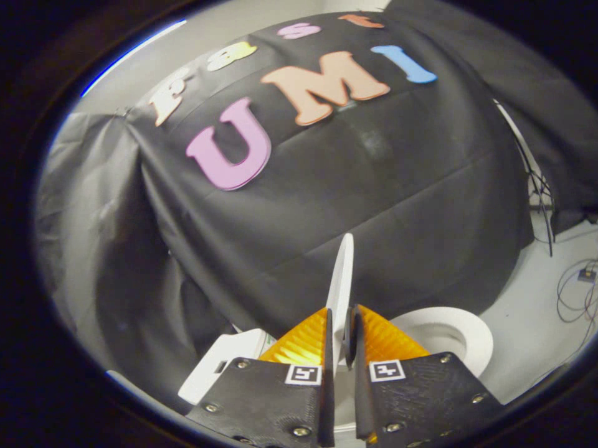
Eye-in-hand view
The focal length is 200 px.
the depth at pixel (379, 284) in mm? Digits only. -> 607
Given 400 mm, is pixel (343, 142) nearer the camera than that? -> No
Judging from the image, how far is pixel (184, 171) from the toilet seat near (466, 333) in mm? Digits only. -> 1028
By how much does the camera's distance to pixel (189, 195) exceed its distance to pixel (215, 117) in mm? Digits only. -> 113
How far away from the viewer does the toilet seat near (466, 333) sit in mm? Digits only. -> 211
Which is further into the scene, pixel (397, 96) or pixel (184, 171)? -> pixel (184, 171)
Distance of pixel (379, 284) relative to pixel (397, 96) in mm? Digits only. -> 746
please estimate depth for pixel (389, 223)
(Unit: mm) Digits only. -> 575
